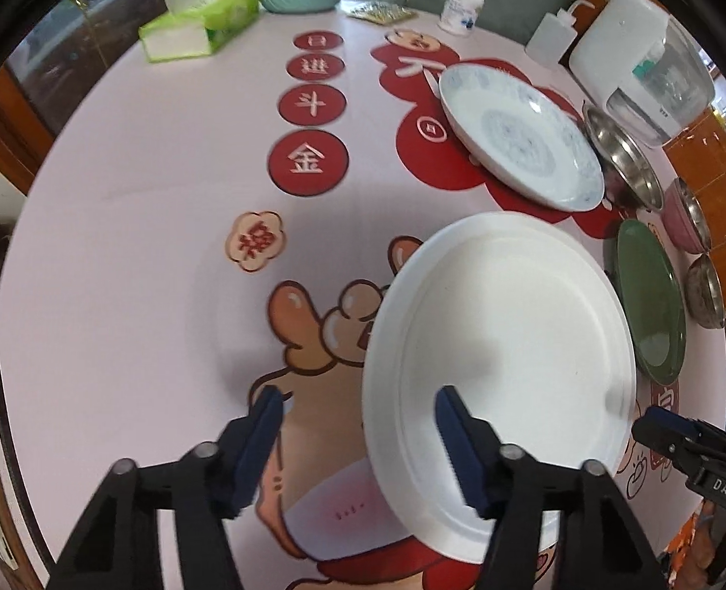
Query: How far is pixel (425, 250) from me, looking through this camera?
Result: 16.4 centimeters
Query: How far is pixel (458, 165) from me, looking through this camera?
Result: 21.0 centimeters
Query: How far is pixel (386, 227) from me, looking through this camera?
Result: 18.2 centimeters
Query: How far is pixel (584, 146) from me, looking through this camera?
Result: 22.1 centimeters
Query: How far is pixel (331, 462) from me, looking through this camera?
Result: 13.9 centimeters
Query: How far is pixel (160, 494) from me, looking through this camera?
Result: 5.4 centimeters
